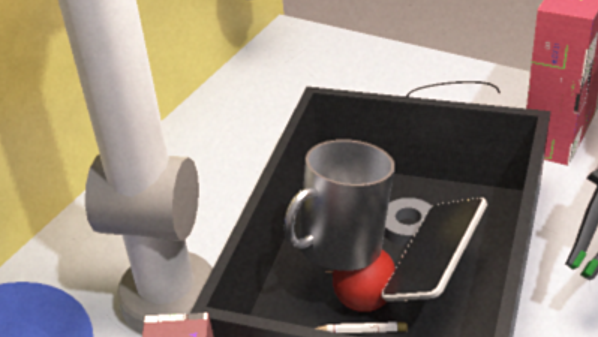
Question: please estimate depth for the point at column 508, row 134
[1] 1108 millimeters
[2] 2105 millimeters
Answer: [1] 1108 millimeters

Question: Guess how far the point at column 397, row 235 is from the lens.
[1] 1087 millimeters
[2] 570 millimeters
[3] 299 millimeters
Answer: [1] 1087 millimeters

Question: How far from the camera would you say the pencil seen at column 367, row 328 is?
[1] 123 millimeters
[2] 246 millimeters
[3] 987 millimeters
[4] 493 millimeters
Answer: [3] 987 millimeters

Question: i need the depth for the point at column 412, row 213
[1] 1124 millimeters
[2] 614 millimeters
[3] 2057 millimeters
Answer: [1] 1124 millimeters

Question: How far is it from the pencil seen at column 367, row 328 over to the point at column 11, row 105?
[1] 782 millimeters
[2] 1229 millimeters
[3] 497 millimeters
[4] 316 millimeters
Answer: [3] 497 millimeters

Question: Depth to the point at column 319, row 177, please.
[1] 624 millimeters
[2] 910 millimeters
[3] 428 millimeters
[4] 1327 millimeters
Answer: [2] 910 millimeters

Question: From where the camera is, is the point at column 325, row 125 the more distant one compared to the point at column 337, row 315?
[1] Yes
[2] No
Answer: [1] Yes

